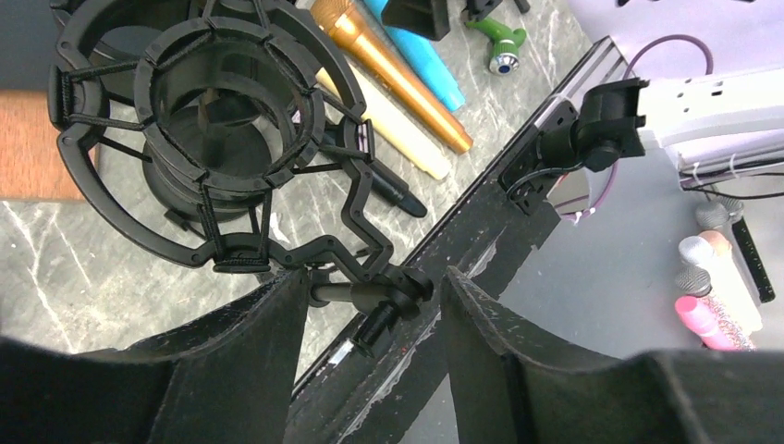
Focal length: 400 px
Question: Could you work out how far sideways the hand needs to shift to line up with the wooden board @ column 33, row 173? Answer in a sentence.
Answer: To be in line with the wooden board @ column 33, row 173, the fingertips should slide 270 millimetres to the left.

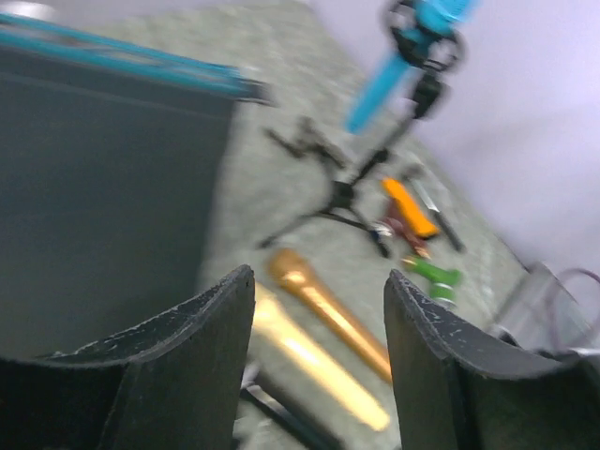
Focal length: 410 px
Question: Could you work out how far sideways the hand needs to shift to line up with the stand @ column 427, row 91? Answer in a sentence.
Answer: To be in line with the stand @ column 427, row 91, the fingertips should slide 88 millimetres to the right.

